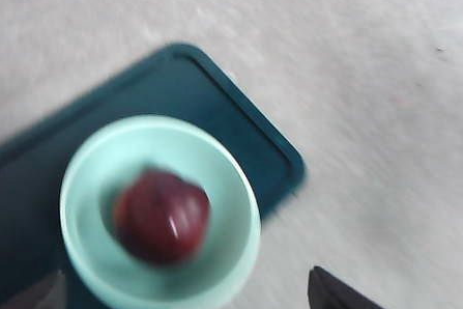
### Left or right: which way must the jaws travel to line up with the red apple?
Left.

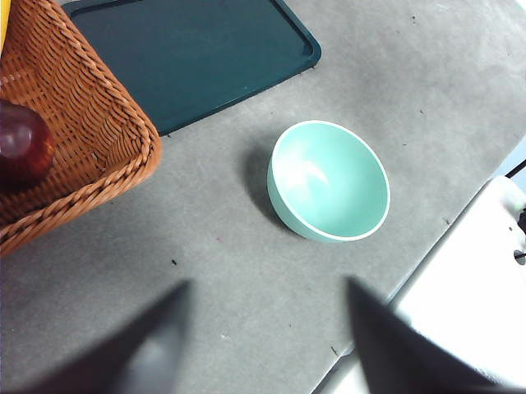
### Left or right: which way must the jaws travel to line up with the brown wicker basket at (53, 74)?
Left.

